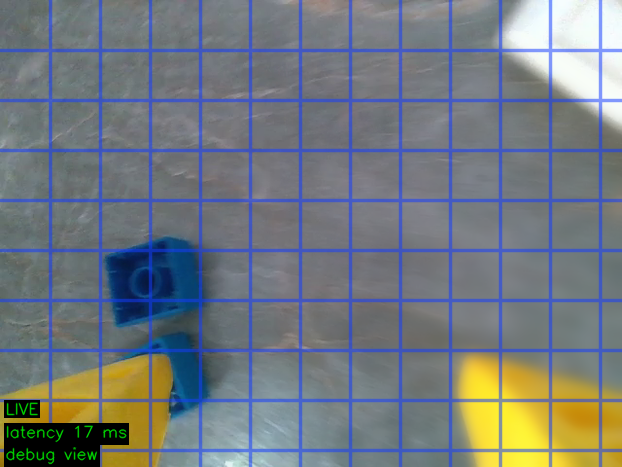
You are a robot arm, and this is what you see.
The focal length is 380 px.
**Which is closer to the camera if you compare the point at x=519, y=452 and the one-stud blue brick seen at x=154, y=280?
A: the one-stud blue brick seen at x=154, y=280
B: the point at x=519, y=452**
B: the point at x=519, y=452

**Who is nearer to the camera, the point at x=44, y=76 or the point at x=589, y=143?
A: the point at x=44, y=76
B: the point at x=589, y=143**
B: the point at x=589, y=143

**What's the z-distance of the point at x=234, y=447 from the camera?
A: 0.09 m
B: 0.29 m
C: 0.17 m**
C: 0.17 m

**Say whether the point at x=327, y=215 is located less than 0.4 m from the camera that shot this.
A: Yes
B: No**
A: Yes

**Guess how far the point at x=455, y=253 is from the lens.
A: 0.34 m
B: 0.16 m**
B: 0.16 m

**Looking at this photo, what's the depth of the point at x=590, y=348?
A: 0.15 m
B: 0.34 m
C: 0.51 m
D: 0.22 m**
A: 0.15 m

